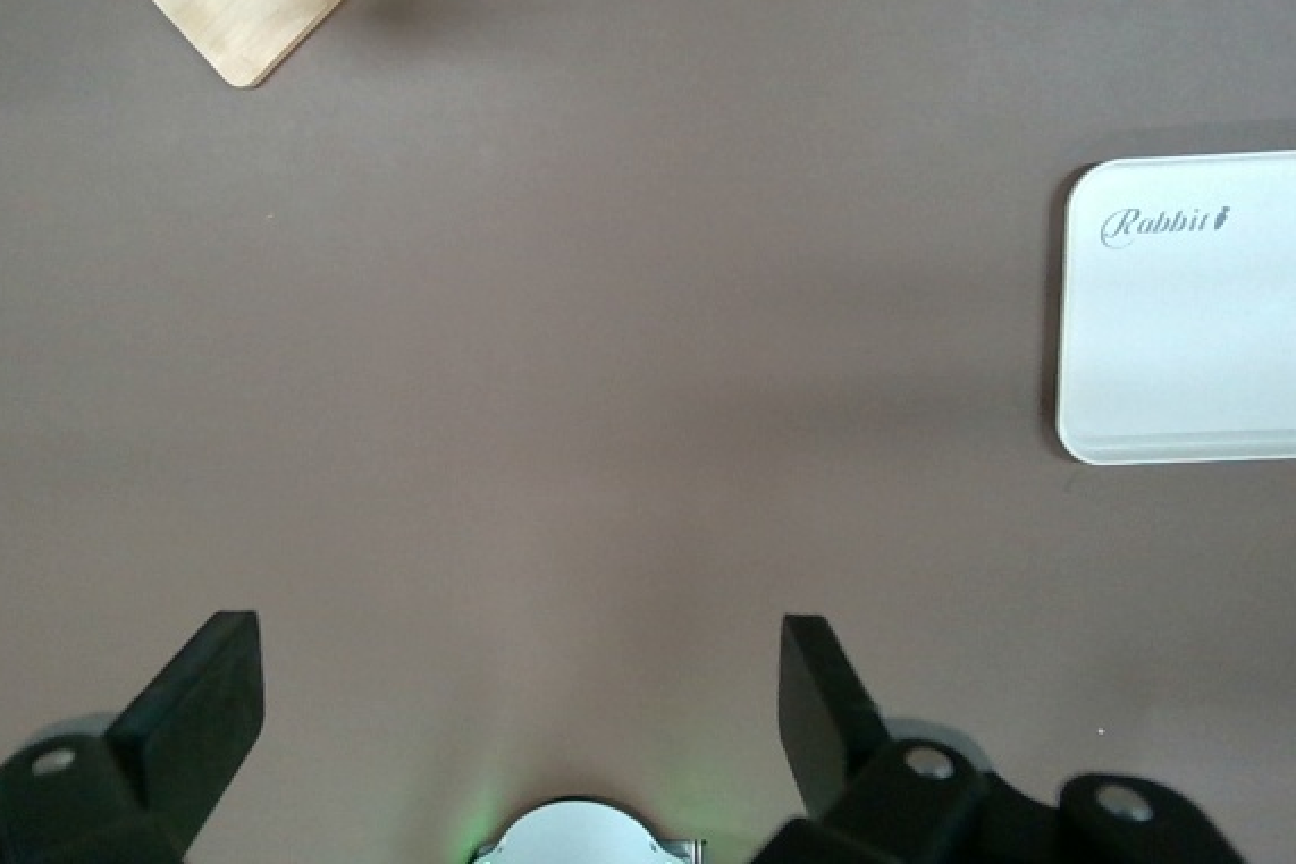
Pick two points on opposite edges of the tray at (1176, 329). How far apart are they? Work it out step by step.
True span ≈ 22.1 cm
Opposite edges: (1176, 157), (1176, 461)
Span in the image = 461 − 157 = 304 px
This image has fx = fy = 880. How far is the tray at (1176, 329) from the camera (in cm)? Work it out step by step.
Depth = focal length × true span / span in the image = 880 × 22.1 / 304 = 64.0 cm
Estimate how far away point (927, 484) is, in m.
0.658
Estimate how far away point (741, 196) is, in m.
0.626
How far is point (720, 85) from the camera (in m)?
0.614
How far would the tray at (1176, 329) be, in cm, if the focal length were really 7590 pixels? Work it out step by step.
Depth = focal length × true span / span in the image = 7590 × 22.1 / 304 = 551.8 cm
